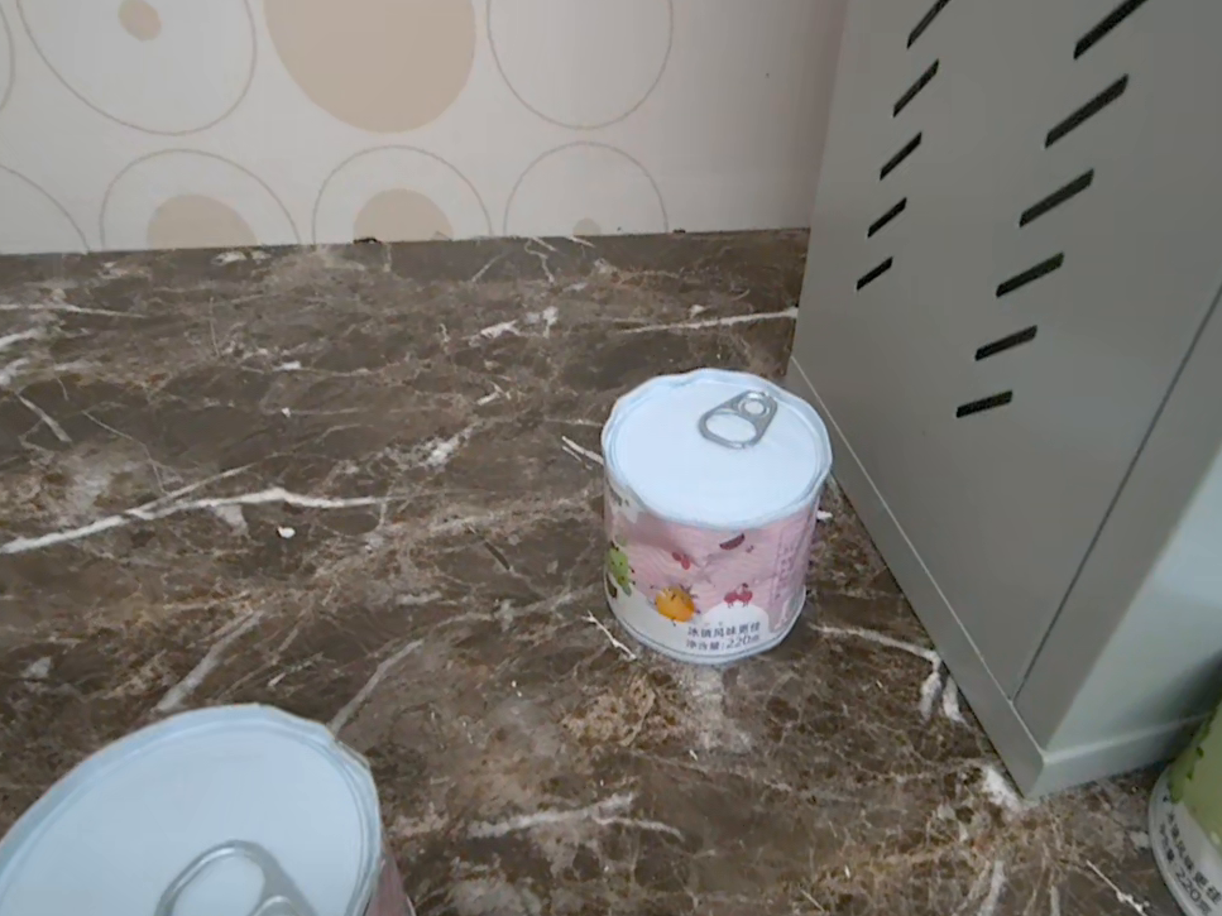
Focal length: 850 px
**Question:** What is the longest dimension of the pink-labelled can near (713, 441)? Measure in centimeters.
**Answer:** 9.4 centimeters

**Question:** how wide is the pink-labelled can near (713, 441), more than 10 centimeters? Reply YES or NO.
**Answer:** NO

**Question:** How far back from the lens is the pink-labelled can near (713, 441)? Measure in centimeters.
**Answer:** 27.6 centimeters

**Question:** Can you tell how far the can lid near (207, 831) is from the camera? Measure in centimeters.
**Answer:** 17.5 centimeters

